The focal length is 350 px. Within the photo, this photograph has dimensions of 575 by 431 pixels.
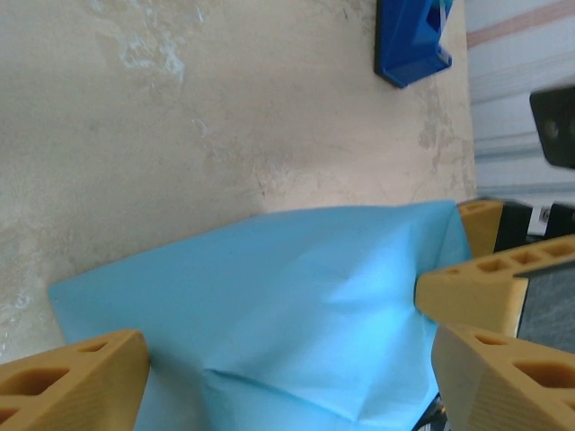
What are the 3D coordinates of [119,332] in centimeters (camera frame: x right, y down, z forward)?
(-4.1, 3.0, 8.7)

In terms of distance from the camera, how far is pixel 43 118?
179mm

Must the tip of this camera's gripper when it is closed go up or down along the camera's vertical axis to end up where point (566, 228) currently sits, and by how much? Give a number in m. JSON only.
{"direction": "up", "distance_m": 0.027}

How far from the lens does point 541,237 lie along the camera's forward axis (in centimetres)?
20.2

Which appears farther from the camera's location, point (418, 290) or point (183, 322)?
point (418, 290)

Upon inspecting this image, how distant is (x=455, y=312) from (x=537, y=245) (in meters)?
0.044

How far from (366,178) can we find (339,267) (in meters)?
0.275

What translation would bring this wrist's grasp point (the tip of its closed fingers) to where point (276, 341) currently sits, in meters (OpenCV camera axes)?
(-0.003, 0.003, 0.007)

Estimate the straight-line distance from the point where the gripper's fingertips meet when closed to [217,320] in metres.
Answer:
0.023

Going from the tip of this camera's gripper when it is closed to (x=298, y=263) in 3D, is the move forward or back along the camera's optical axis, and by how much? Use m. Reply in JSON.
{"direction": "forward", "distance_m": 0.035}

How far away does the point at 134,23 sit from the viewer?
21.2cm

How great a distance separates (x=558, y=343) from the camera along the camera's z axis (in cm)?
12.0

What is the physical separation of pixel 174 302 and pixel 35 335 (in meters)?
0.110

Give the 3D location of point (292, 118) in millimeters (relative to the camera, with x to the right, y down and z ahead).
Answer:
(7, -82, 306)

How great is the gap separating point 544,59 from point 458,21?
0.166 metres

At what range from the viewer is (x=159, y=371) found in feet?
0.320

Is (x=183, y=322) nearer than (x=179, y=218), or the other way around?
(x=183, y=322)

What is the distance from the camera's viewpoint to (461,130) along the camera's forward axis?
586mm

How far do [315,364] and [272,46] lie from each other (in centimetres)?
26.2

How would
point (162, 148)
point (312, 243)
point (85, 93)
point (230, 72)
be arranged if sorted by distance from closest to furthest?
point (312, 243) < point (85, 93) < point (162, 148) < point (230, 72)

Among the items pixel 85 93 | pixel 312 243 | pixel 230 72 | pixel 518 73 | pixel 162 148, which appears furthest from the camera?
pixel 518 73

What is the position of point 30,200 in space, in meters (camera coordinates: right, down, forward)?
(-0.128, -0.006, 0.175)

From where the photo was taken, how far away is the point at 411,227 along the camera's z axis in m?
0.148

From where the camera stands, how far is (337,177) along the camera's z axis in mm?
349

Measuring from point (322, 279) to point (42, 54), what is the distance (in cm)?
18.3

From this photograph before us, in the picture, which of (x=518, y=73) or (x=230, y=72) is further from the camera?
(x=518, y=73)

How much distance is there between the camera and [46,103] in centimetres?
18.0
